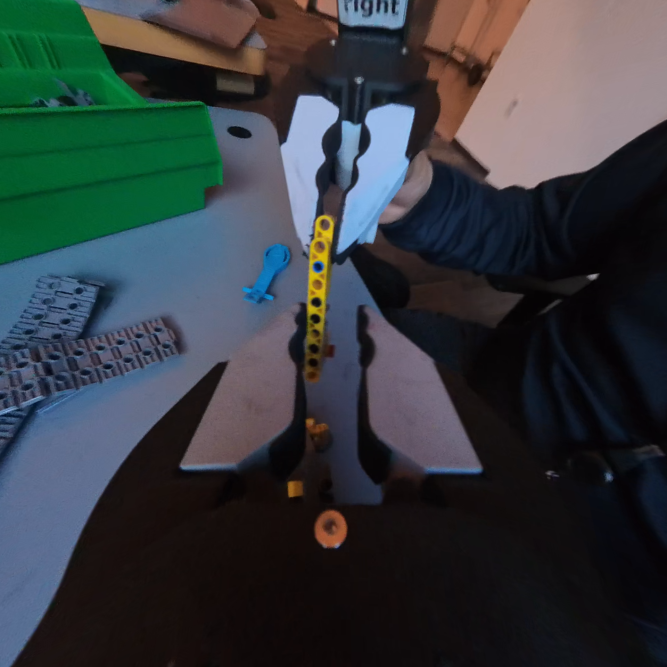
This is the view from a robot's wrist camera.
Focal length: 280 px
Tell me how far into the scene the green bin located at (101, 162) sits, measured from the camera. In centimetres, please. 20.9 centimetres
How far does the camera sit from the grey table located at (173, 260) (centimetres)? 25.9 centimetres
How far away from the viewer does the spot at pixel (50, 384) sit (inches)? 6.6 inches
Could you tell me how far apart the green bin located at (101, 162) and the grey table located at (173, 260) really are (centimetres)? 8.2 centimetres
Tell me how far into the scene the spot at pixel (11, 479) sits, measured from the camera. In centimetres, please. 15.1 centimetres
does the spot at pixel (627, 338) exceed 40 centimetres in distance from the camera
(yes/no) no
